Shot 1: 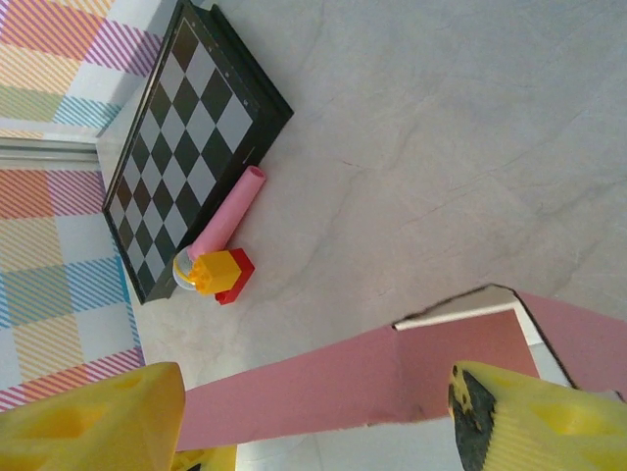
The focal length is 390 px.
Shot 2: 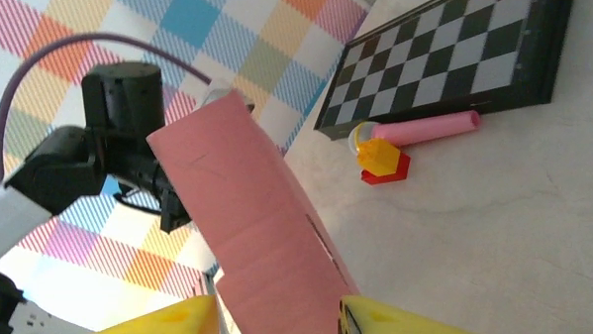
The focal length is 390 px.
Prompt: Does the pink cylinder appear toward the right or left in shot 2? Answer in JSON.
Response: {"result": "right"}

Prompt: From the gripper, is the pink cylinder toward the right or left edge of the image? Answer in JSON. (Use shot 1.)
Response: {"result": "left"}

